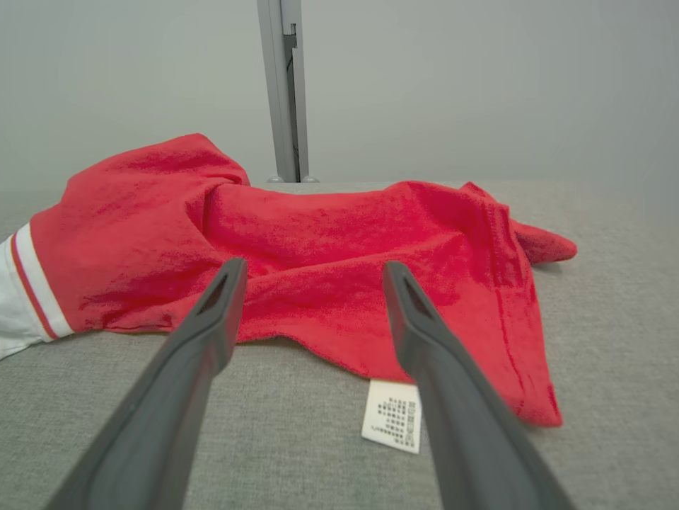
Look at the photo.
Along the camera's viewing axis, the label near (x=392, y=416) is 16.1 cm out.
From where the picture was taken, the red hem near (x=520, y=316) is about 20.5 cm away.
Of point (x=154, y=191) and point (x=15, y=40), the more remote from the camera is point (x=15, y=40).
Measured from the camera, point (x=101, y=202) is 21.2 cm away.
The depth at point (x=149, y=233) is 20.1 cm.
The depth of point (x=254, y=80) is 57.7 cm.
